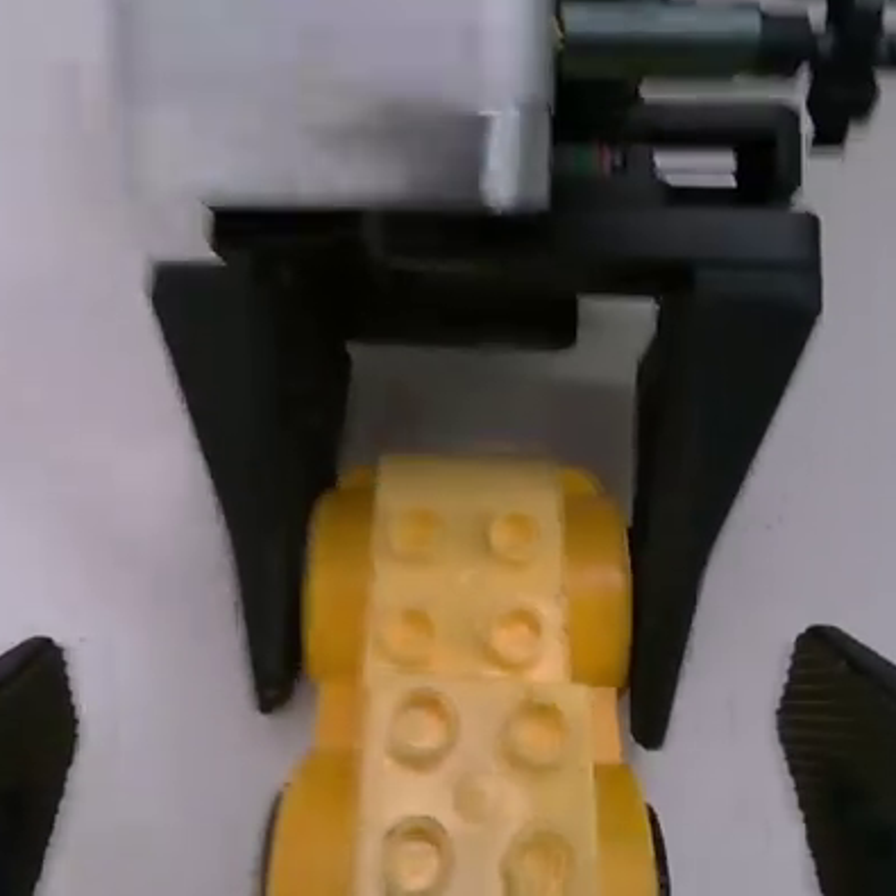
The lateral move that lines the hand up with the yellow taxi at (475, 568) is 0.7cm right.
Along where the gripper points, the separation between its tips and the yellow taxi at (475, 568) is 4.1cm.
